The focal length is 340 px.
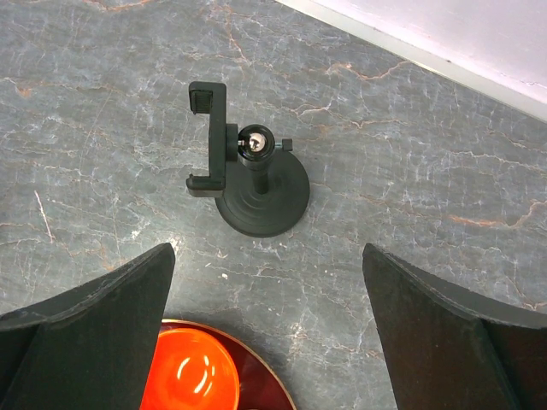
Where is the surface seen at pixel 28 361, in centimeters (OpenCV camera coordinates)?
(-4.5, 2.9, 6.1)

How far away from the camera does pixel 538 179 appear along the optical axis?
1.321ft

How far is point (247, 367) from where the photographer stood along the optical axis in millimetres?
355

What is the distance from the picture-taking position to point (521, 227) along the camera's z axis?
0.393 m

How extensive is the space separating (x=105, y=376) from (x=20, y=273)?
0.393 metres

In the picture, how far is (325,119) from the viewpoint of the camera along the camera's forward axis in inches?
16.45

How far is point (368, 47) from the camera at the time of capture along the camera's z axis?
17.08 inches

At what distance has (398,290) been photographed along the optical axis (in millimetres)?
108

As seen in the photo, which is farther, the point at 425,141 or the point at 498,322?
the point at 425,141

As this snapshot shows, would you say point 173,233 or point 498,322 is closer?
point 498,322

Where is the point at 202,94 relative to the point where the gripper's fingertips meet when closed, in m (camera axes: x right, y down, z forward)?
(-0.044, -0.095, 0.074)

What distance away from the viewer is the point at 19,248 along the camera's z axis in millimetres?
394

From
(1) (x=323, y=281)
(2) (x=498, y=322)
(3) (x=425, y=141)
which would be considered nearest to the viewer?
(2) (x=498, y=322)

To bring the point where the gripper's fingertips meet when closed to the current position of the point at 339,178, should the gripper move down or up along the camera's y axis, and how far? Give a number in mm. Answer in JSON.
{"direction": "up", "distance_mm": 53}

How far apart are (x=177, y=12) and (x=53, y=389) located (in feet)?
1.598

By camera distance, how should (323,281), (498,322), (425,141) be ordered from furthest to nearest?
(425,141) → (323,281) → (498,322)

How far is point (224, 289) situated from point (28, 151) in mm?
300

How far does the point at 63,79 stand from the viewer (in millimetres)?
430

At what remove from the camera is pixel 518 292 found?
1.249ft

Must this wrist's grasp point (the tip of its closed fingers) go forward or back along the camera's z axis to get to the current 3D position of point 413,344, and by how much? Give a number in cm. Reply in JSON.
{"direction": "back", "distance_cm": 5.1}

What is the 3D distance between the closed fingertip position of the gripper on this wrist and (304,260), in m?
0.247

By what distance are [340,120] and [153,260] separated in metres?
0.343

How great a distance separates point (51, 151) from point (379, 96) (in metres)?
0.419

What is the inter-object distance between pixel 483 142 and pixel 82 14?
0.549 meters

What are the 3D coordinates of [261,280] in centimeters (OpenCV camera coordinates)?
(-1.2, 8.6, 38.6)

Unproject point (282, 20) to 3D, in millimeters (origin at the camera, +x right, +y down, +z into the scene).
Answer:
(14, -247, 442)

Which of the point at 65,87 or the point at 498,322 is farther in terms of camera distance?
the point at 65,87
